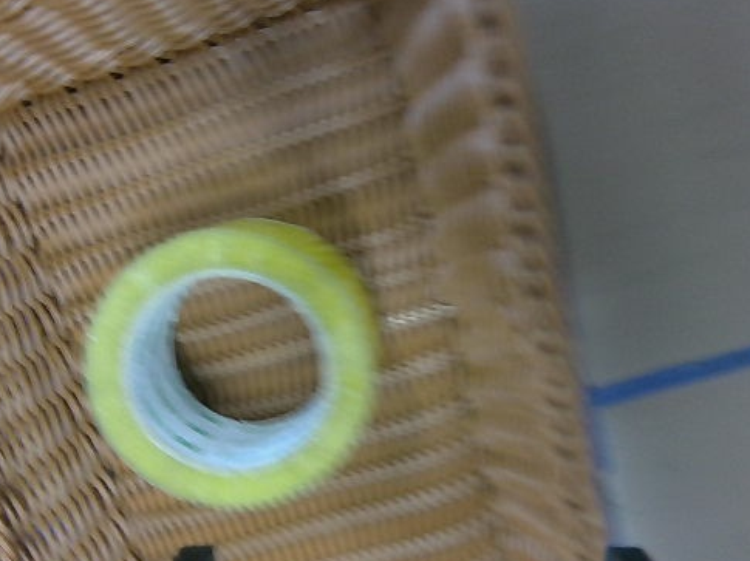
Query: need width of the tape
Roughly is fine.
Result: Around 4 in
